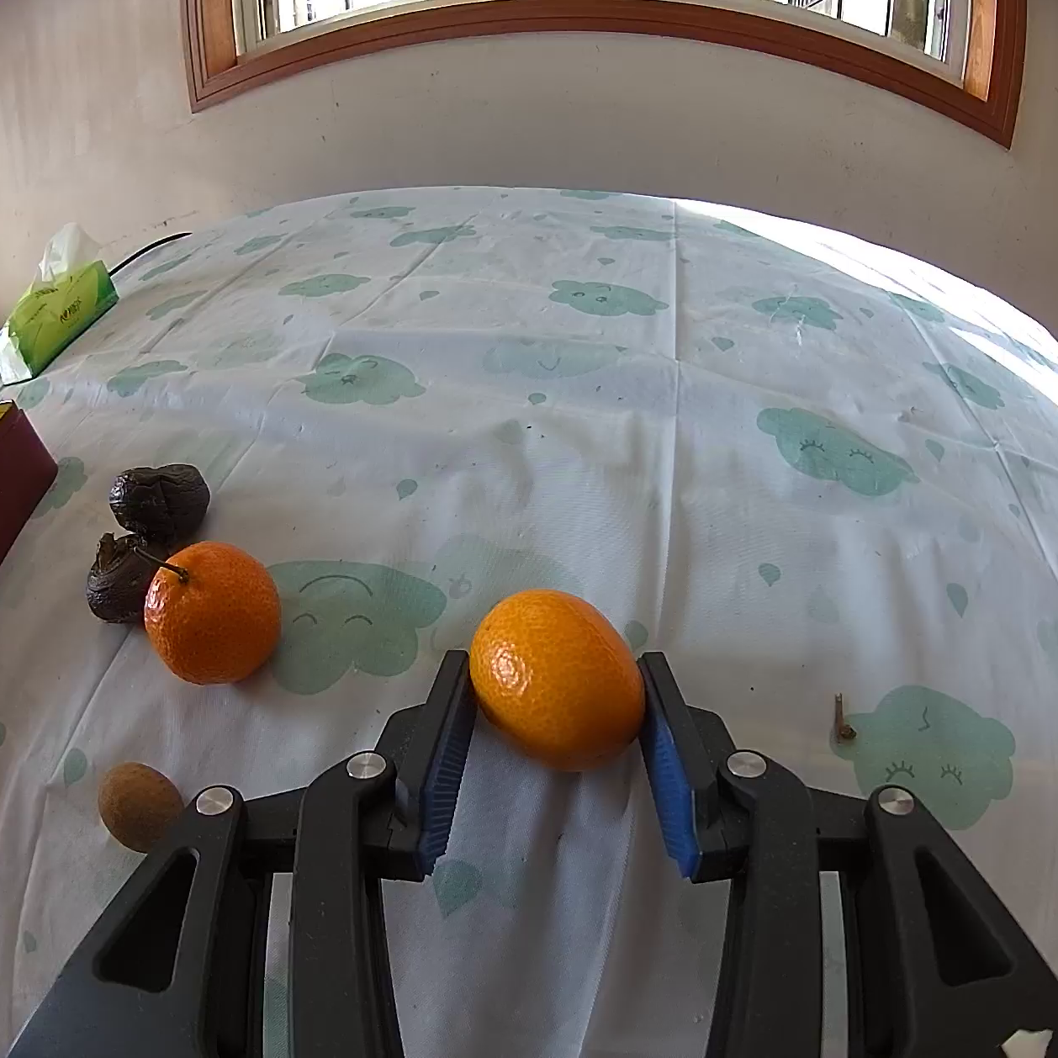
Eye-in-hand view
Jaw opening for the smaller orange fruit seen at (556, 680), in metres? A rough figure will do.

about 0.04 m

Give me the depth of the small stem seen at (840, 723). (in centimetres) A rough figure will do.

about 12 cm

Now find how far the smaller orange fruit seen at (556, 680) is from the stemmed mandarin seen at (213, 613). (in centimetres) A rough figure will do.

about 8 cm

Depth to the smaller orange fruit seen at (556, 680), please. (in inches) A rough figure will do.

about 4 in

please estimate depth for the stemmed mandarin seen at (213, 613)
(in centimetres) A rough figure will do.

about 11 cm

